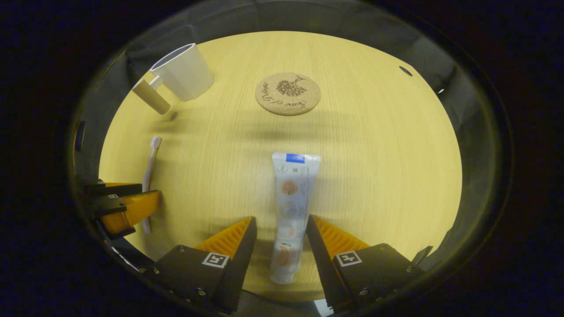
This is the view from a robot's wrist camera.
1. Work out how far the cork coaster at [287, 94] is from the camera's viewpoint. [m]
0.176 meters.
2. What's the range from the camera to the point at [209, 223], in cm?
14.0 centimeters.
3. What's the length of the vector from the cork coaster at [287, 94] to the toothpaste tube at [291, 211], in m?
0.168 meters.
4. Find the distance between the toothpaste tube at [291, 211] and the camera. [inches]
5.2 inches.
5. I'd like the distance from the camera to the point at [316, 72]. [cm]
19.3 centimeters.
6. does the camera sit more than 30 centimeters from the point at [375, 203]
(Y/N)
N.
